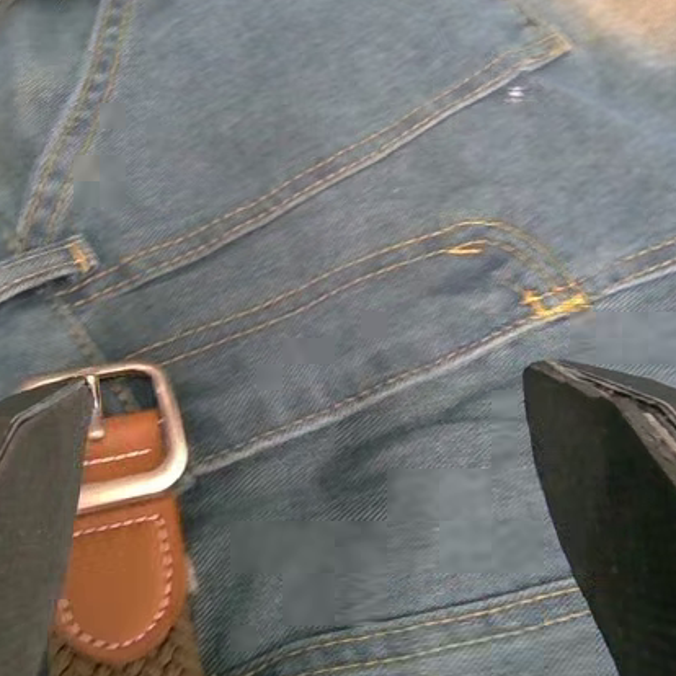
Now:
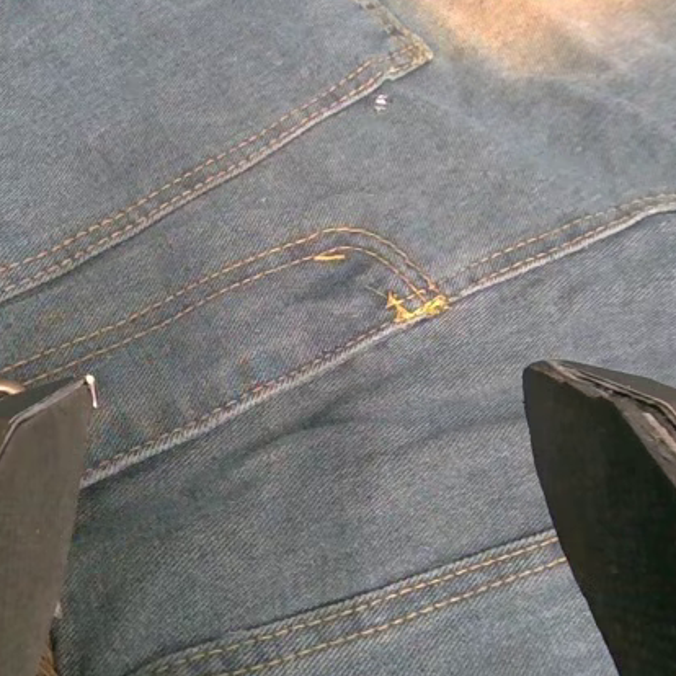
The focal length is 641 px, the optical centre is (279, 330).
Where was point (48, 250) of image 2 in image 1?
[185, 236]
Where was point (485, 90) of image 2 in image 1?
[628, 81]
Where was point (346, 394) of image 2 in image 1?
[481, 390]
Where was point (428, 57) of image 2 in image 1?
[566, 48]
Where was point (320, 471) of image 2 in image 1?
[455, 467]
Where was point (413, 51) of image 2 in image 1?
[551, 42]
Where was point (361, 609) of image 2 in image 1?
[495, 612]
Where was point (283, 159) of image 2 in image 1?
[416, 150]
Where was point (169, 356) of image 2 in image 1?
[302, 344]
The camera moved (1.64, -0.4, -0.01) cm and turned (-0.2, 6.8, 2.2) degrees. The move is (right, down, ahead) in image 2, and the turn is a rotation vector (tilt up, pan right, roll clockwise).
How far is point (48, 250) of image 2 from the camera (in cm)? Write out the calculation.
In image 1: (185, 236)
Lens distortion: small
Corrected for the turn = (185, 236) rotated by (0.2, -6.8, -2.2) degrees = (102, 237)
Parallax in x = 102 − 48 = 54 px
Pixels from centre = 102 − 279 = -177 px
Depth = (focal length × move right − pixels from centre × move ahead) / parallax = (641 × 1.64 − (-177) × (-0.01)) / 54 = (1051.24 − 1.77) / 54 = 1049.47 / 54 = 19.4 cm
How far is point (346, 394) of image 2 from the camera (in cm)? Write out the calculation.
In image 1: (481, 390)
Lens distortion: small
Corrected for the turn = (481, 390) rotated by (0.2, -6.8, -2.2) degrees = (402, 380)
Parallax in x = 402 − 346 = 56 px
Pixels from centre = 402 − 279 = 123 px
Depth = (focal length × move right − pixels from centre × move ahead) / parallax = (641 × 1.64 − 123 × (-0.01)) / 56 = (1051.24 − (-1.23)) / 56 = 1052.47 / 56 = 18.8 cm
